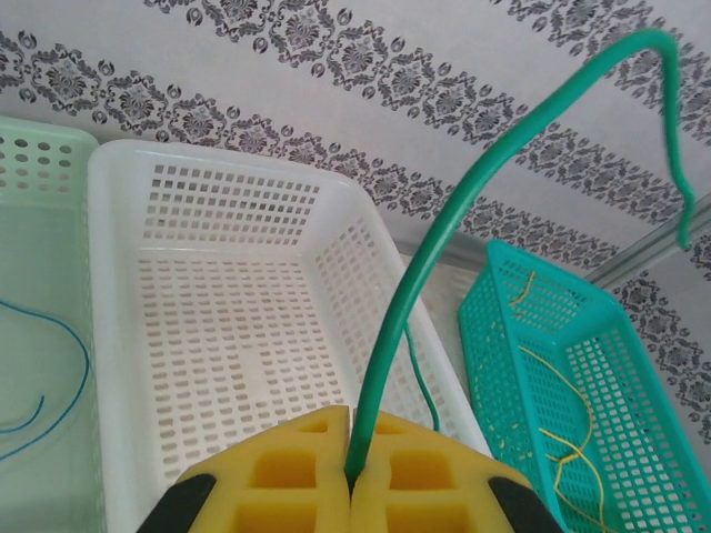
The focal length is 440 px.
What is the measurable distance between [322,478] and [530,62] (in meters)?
0.51

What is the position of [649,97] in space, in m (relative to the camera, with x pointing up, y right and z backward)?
(0.208, 0.362, -0.518)

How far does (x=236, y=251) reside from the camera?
0.46 meters

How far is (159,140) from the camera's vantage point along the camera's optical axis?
465 mm

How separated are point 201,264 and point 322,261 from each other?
13.0 cm

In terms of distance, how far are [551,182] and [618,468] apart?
378 mm

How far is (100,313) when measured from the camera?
0.26 m

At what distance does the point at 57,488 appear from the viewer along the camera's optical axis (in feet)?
0.92

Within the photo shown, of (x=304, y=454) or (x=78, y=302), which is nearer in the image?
(x=304, y=454)

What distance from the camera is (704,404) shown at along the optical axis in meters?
0.66

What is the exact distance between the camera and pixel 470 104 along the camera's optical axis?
1.609ft

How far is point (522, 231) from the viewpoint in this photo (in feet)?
2.28

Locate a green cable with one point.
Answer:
(444,239)

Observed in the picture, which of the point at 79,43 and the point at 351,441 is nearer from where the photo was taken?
the point at 351,441

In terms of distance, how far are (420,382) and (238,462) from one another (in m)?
0.33

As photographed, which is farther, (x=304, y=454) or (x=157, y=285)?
(x=157, y=285)

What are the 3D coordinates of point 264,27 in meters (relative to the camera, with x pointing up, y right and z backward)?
(0.219, -0.075, -0.390)

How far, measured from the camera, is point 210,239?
17.29 inches

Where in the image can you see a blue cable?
(87, 363)
